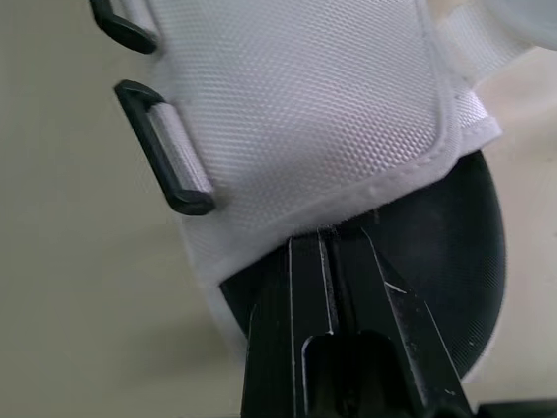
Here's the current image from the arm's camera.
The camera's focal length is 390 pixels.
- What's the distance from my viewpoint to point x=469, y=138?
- 9.7 cm
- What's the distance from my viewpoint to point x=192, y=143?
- 9.3 cm
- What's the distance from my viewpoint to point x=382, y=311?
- 6.2 cm
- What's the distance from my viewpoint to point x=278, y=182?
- 8.7 cm
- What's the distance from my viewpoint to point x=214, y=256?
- 9.2 cm
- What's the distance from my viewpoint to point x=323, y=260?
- 7.4 cm
